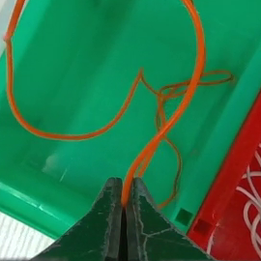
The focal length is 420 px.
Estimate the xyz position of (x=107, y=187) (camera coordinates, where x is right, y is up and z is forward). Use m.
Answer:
(-0.007, -0.018, 0.130)

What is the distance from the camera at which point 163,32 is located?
27.6 centimetres

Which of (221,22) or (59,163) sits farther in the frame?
(59,163)

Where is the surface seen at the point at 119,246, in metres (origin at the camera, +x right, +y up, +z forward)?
(-0.002, -0.024, 0.087)

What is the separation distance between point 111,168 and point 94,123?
0.106 feet

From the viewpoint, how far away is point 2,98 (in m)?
0.209

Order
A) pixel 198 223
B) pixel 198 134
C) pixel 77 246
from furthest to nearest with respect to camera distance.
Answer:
pixel 198 134, pixel 198 223, pixel 77 246

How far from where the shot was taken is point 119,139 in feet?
0.908

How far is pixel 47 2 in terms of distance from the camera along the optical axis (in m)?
0.208

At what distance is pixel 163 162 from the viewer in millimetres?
272

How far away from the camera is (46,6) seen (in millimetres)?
208

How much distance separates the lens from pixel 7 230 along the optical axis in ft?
0.936

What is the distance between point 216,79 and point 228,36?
0.030 metres

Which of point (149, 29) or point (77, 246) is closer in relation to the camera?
point (77, 246)

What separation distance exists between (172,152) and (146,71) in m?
0.056

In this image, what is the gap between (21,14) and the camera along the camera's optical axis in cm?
20.7

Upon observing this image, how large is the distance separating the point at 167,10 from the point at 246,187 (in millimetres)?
125

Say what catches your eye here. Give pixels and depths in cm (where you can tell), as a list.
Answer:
- green bin (244, 12): 22.2 cm
- orange cable (140, 77)
